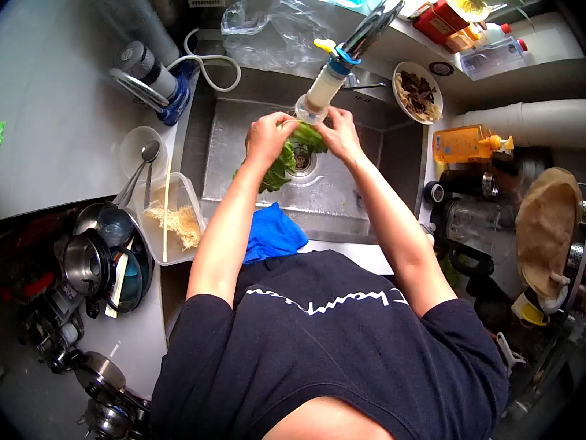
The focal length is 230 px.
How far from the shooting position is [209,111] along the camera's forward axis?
0.583m

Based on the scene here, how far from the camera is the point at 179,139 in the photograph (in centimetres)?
41.9

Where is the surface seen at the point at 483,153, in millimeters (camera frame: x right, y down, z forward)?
(471, -154, 386)

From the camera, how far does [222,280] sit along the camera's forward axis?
303mm

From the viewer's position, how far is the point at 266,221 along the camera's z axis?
0.476 metres

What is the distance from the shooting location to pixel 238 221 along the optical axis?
1.095 feet

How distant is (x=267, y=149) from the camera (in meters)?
0.350

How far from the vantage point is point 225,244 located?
316mm

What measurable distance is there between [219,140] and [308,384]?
25.43 inches

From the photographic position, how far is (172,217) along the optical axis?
0.393 m

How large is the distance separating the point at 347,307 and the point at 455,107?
0.685 m

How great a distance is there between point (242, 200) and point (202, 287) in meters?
0.140

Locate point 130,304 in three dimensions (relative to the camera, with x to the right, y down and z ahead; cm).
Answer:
(-35.2, 18.9, 37.3)

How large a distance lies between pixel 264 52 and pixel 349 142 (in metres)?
0.266

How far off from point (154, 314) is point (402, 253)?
0.582 metres

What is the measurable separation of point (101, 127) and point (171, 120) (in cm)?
15.9

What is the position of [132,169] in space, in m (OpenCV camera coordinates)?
(-0.332, -0.103, 0.374)

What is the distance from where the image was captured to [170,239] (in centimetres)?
45.8
